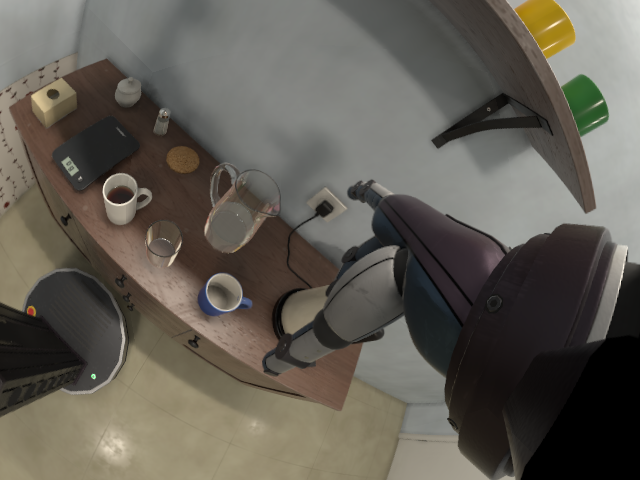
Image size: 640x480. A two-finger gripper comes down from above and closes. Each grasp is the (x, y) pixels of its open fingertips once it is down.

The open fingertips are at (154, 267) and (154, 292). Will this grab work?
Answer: No

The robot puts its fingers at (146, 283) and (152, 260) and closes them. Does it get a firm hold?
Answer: No

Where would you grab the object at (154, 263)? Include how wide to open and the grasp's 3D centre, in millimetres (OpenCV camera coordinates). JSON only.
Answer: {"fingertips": [[142, 251], [175, 265]], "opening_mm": 76, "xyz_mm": [-323, 37, 425]}

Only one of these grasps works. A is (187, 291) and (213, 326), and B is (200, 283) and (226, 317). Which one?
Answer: B

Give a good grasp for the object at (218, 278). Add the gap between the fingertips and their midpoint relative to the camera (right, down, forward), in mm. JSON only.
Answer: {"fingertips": [[201, 284], [223, 316]], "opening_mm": 90, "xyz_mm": [-248, 139, 523]}

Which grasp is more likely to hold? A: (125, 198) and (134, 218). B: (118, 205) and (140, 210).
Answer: A

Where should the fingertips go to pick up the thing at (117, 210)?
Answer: [[129, 192], [136, 218]]

